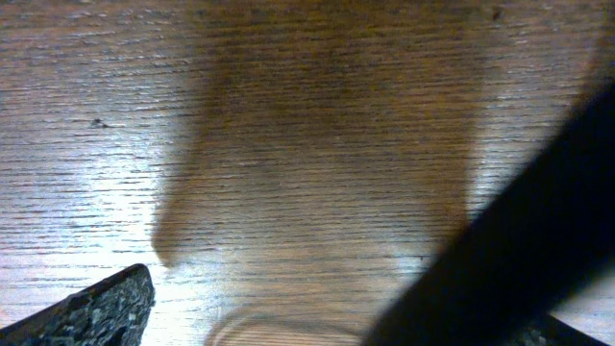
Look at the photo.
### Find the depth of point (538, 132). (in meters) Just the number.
0.068

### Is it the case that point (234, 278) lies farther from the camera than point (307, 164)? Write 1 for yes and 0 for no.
1

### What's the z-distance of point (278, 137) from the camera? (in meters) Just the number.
0.073

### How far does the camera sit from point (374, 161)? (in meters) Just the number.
0.075

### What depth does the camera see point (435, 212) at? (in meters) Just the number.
0.082

